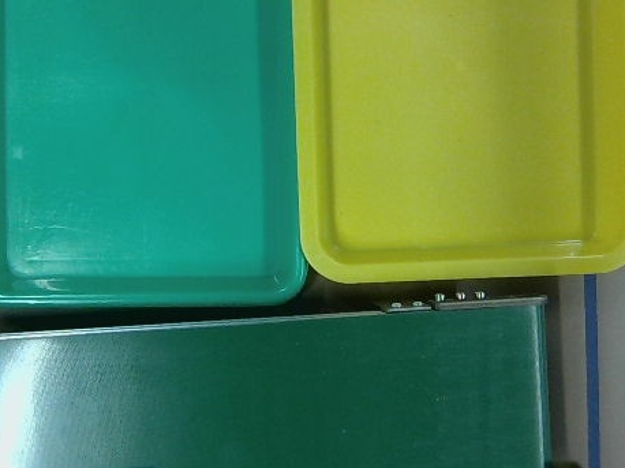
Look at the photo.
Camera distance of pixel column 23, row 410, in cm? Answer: The depth is 42.3 cm.
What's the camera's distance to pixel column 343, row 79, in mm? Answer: About 501 mm from the camera.
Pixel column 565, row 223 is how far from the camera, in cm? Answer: Estimated at 51.5 cm.
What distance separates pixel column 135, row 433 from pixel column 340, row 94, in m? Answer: The distance is about 0.294 m.
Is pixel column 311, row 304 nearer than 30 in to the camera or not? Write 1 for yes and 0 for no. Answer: 1
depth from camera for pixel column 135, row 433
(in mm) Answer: Roughly 427 mm.
